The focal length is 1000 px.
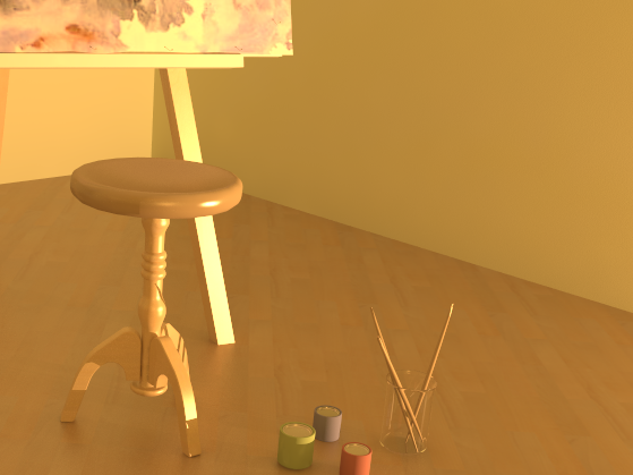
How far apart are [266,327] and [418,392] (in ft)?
2.56

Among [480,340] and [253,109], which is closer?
[480,340]

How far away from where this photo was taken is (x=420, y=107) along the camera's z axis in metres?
3.60

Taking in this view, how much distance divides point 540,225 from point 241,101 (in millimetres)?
1425

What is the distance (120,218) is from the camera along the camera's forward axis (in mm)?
3715

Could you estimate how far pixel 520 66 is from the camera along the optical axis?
3328 mm

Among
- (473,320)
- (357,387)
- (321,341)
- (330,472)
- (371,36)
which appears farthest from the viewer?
(371,36)

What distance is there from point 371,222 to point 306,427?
1.83 metres

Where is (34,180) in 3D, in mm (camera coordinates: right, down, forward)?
(-1183, -240, 4152)

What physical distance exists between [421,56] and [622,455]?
1752 mm

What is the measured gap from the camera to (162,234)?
204cm

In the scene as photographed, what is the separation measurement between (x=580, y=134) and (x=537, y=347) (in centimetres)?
77

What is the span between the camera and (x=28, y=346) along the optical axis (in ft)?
8.16

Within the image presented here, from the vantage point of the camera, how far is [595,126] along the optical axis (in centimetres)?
319

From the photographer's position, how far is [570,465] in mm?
2168

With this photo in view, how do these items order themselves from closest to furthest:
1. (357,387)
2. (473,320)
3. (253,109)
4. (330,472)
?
(330,472)
(357,387)
(473,320)
(253,109)

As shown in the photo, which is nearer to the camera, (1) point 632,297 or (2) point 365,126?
(1) point 632,297

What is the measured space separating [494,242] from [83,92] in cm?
188

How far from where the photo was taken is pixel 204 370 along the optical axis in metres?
2.45

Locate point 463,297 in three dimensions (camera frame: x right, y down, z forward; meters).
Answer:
(0.46, 0.19, 3.18)

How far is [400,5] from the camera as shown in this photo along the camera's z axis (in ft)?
11.8

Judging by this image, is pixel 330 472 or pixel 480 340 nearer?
pixel 330 472

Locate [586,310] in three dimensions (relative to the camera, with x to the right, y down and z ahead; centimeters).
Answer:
(83, 23, 318)
